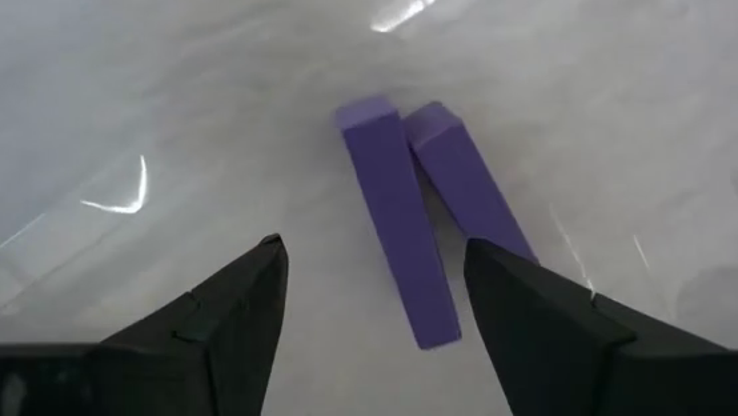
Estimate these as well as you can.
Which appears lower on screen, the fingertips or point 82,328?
point 82,328
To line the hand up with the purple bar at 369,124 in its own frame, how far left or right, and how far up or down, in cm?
left: 0.3 / up: 3.2
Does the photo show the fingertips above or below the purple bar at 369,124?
below
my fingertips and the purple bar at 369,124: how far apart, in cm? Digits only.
3.3
